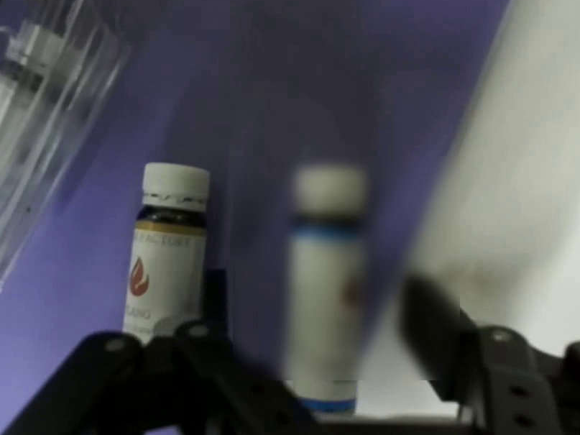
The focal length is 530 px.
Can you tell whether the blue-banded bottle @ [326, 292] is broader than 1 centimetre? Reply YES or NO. YES
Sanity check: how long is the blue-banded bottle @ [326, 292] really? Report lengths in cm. 7.5 centimetres
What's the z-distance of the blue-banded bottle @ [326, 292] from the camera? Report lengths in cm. 15.8 centimetres
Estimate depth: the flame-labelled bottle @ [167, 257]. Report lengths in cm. 16.2 centimetres
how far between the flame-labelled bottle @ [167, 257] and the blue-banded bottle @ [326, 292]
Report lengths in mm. 49 millimetres
